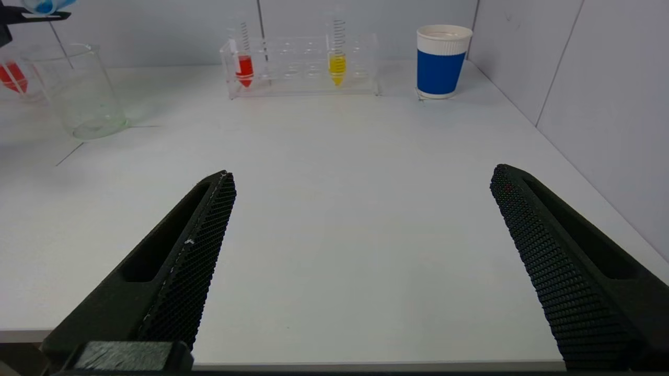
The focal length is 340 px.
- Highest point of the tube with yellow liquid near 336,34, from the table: 103 mm
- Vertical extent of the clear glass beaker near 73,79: 101 mm
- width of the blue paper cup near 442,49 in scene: 61 mm
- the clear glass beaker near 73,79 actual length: 134 mm
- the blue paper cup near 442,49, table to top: 88 mm
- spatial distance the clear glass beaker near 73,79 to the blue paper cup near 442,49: 458 mm
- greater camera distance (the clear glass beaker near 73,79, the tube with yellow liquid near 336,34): the tube with yellow liquid
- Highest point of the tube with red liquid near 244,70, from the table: 95 mm
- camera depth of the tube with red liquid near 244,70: 526 mm
